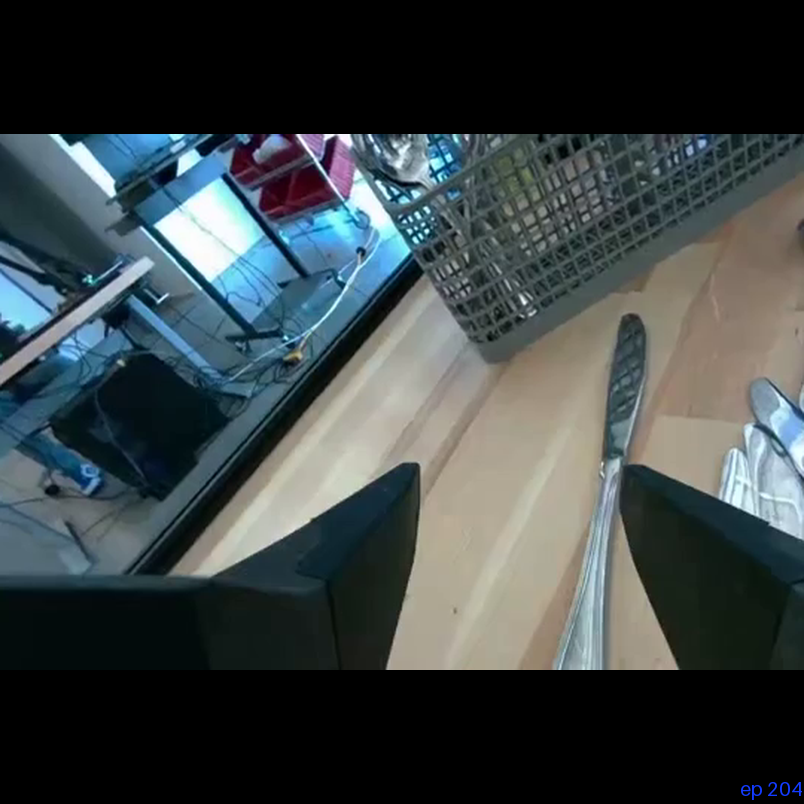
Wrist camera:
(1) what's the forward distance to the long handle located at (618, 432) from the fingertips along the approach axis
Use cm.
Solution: Around 15.2 centimetres
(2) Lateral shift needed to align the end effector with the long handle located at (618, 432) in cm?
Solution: Right 7.5 centimetres
